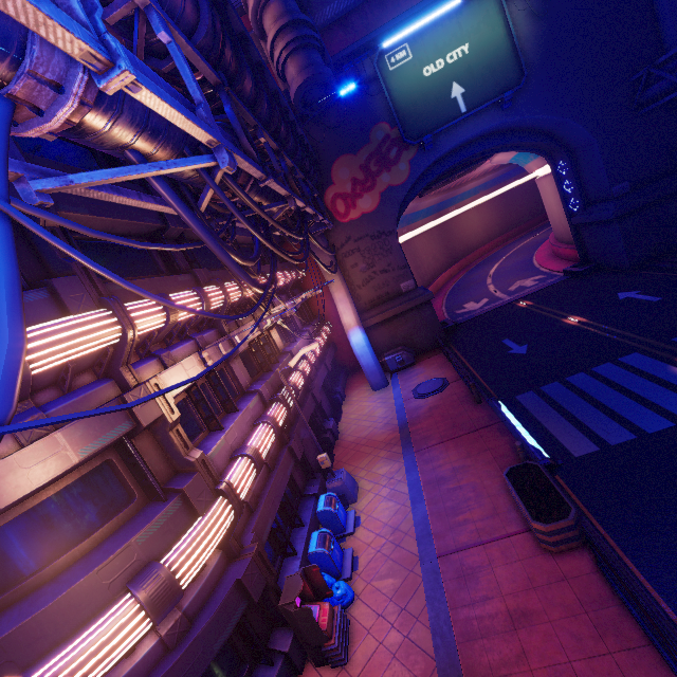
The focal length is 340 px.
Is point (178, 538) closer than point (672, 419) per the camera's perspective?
Yes

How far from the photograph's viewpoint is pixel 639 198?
20.9m

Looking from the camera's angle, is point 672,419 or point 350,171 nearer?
point 672,419

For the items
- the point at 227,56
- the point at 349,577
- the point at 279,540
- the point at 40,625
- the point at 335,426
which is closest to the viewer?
the point at 40,625

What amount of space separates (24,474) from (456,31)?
27.2 meters

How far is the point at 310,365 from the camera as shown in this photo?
57.3 feet

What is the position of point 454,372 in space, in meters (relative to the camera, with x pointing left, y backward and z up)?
(-6.60, -19.30, -1.96)

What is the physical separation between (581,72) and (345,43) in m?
14.7

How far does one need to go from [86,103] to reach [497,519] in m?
11.9

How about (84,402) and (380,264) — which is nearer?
(84,402)

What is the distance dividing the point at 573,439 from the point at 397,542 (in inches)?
262

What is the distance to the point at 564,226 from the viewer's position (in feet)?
97.1

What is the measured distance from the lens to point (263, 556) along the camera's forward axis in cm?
823

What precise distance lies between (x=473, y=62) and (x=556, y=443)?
70.7 ft

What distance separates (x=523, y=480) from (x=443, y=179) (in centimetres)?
2476

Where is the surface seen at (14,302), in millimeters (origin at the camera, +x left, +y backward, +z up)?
(2359, -2463, 266)

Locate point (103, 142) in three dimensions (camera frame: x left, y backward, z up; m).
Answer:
(3.10, -4.46, 2.59)

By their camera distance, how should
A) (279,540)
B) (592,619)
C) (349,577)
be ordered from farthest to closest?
(279,540) > (349,577) > (592,619)

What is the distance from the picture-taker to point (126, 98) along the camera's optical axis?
13.8ft

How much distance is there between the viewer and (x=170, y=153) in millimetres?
5484

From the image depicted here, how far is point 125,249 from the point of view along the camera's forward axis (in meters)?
9.88

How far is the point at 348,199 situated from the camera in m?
23.0

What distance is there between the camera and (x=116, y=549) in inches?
235
